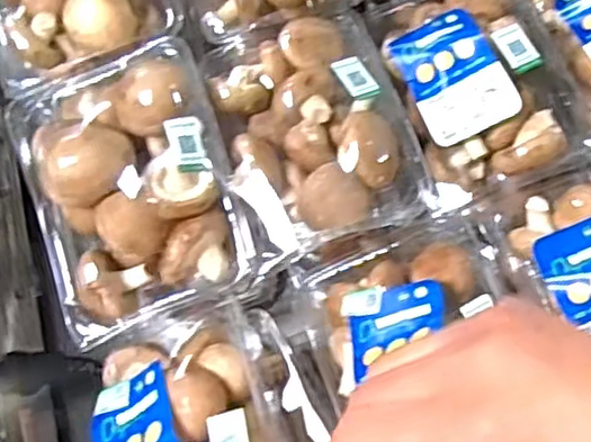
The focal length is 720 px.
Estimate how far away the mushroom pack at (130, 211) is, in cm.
46.2
